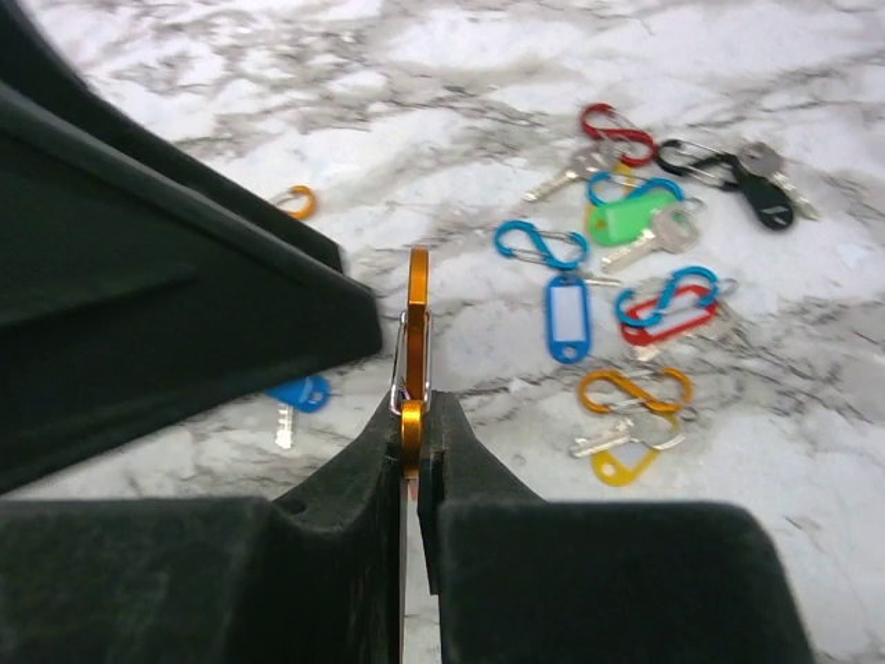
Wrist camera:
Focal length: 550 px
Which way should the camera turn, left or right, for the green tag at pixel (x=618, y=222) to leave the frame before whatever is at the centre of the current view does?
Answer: left
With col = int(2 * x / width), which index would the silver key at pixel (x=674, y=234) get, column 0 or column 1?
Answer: column 1
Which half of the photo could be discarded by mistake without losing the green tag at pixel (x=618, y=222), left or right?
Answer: left
